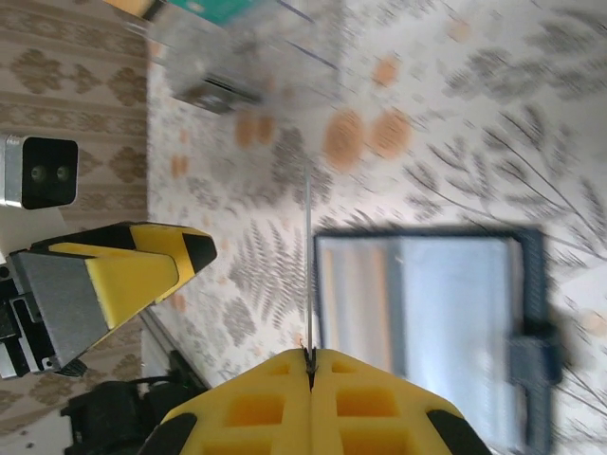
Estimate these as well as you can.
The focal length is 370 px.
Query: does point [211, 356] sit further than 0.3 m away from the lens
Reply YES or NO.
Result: YES
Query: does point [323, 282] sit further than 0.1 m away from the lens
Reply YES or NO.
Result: YES
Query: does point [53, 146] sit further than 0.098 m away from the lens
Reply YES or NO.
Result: YES
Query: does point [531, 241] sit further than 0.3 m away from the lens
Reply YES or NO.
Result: NO
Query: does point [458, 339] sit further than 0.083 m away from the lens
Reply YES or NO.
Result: YES
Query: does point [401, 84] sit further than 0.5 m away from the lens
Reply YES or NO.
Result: NO
